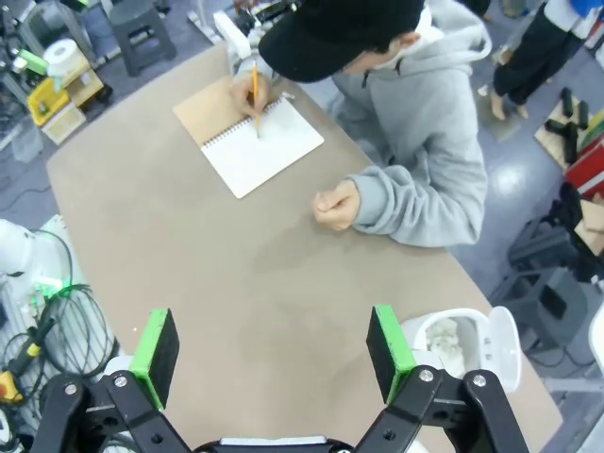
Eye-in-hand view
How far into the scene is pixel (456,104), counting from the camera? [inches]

Looks like 20.4 inches.

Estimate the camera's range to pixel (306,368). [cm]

The camera is 54.4 centimetres from pixel (306,368).

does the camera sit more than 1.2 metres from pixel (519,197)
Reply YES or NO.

YES.

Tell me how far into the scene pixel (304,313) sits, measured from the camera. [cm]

Close to 57.3 centimetres.

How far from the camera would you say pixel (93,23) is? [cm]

Somewhere near 197.9 centimetres.

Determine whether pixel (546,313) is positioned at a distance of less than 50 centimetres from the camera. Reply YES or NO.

NO.

